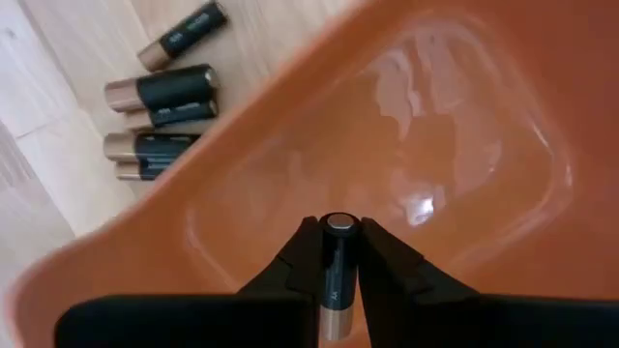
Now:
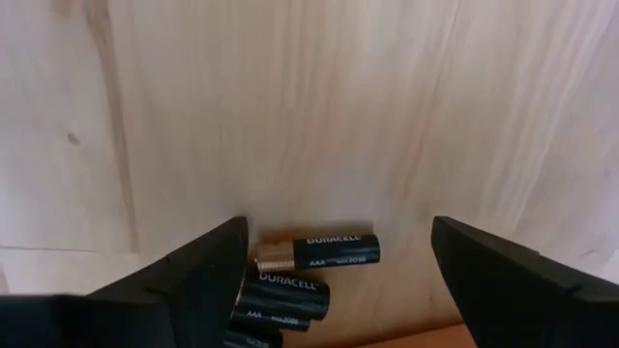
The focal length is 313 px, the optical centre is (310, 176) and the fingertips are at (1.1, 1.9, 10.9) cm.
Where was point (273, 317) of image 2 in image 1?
[178, 107]
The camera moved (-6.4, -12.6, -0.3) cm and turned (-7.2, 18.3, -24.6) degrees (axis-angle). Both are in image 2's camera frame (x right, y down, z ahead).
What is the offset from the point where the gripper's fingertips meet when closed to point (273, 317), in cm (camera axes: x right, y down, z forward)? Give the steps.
In image 1: (178, 107)
Lens distortion: small
Without the rotation = (178, 107) rotated by (7.2, -18.3, 24.6) degrees = (94, -41)
Shift in y = -41 - 317 = -358 px
Pixels from centre = -41 - 176 = -217 px
Depth = (focal length * move down - pixels from centre * move ahead) / shift = (313 * (-12.6) - (-217) * (-0.3)) / (-358) = (-3943.8 - 65.1) / (-358) = -4008.9 / (-358) = 11.2 cm
Right of the camera = (x - centre x) * depth / focal length = (273 - 310) * 11.2 / 313 = -1.3 cm
Down from the camera = (y - centre y) * depth / focal length = (317 - 176) * 11.2 / 313 = 5.0 cm
From the fingertips = (right, down, depth) - fingertips = (-1.3, 5.0, 11.2) - (1.1, 1.9, 10.9) = (-2.4, 3.1, 0.3) cm
Between the fingers? no
